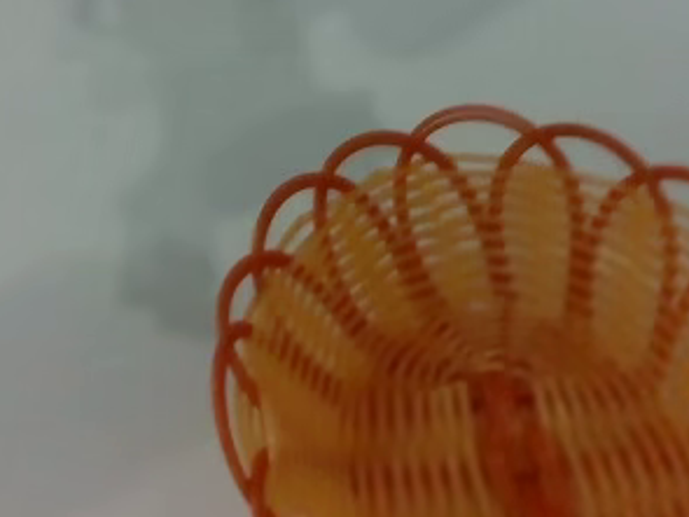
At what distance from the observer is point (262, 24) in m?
0.487

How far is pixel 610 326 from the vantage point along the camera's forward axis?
0.338 meters

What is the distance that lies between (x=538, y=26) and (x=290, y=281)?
20.3 centimetres

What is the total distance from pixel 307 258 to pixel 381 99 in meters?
0.142

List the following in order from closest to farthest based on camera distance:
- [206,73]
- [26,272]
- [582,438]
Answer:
[582,438] < [26,272] < [206,73]

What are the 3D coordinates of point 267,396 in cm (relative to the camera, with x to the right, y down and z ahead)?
(-1.6, 2.8, 29.1)

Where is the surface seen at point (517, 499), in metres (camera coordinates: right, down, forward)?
(0.037, 0.052, 0.308)

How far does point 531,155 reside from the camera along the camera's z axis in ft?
1.165

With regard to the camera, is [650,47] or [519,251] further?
[650,47]

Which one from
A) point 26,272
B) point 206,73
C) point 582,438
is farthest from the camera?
point 206,73

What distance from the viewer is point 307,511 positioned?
0.953 feet

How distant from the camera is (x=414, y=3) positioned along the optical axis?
495 mm

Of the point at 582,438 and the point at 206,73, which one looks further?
the point at 206,73

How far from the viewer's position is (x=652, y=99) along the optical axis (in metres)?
0.454

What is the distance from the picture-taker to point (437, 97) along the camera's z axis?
0.456 m

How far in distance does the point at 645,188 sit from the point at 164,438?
13.4 centimetres

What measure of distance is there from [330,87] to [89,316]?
0.398 feet

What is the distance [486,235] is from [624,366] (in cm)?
4.6

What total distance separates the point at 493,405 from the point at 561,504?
2.9 centimetres

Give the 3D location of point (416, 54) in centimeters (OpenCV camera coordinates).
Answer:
(2.4, -6.9, 47.3)

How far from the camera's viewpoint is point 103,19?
0.490 meters

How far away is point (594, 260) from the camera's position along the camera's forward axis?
1.119ft

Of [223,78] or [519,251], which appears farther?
[223,78]
